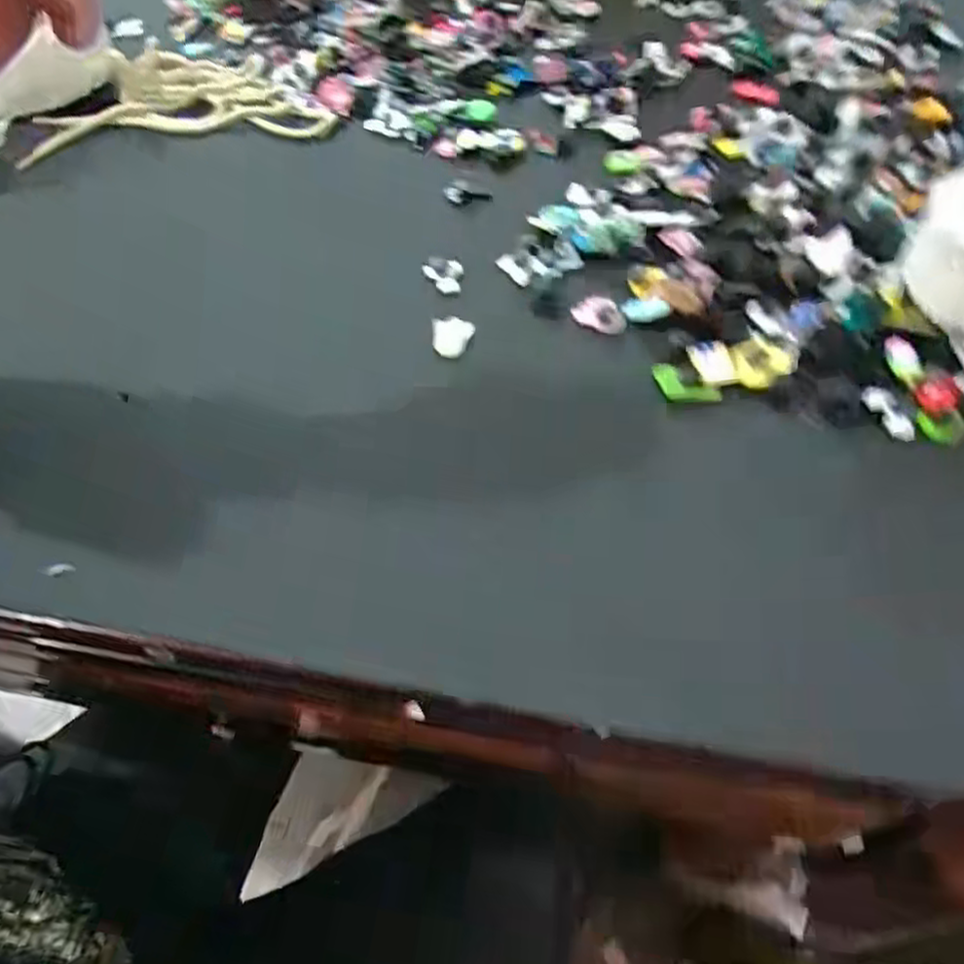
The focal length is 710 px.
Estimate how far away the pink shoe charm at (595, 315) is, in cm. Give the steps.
Edge pixels: (572, 307), (626, 327)
Real size ~ 3.3 cm
Size in pixels = sqrt((626 - 572)**2 + (327 - 307)**2) = 58 px
Distance from the camera = focal length * real size / size in pixels = 710 * 3.3 / 58 = 40.4 cm
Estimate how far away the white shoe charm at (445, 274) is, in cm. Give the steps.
Edge pixels: (421, 272), (464, 272)
Real size ~ 2.6 cm
Size in pixels = 464 - 421 = 43 px
Distance from the camera = focal length * real size / size in pixels = 710 * 2.6 / 43 = 42.9 cm
